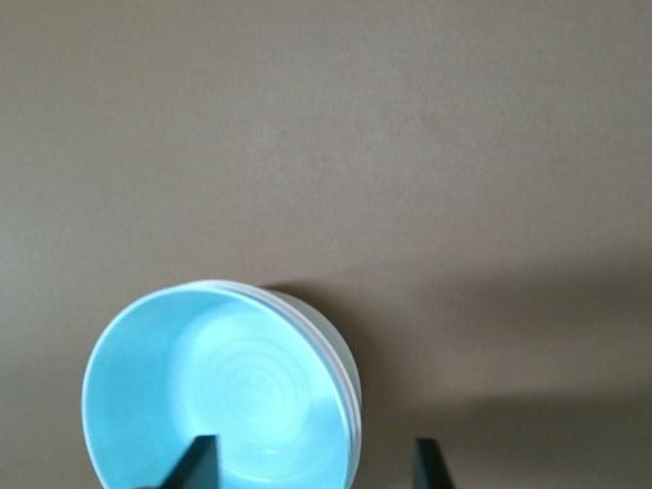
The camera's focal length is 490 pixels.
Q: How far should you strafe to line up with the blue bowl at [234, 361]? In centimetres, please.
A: 4.5 centimetres to the left
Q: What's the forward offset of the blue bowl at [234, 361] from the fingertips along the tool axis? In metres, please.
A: 0.076 metres
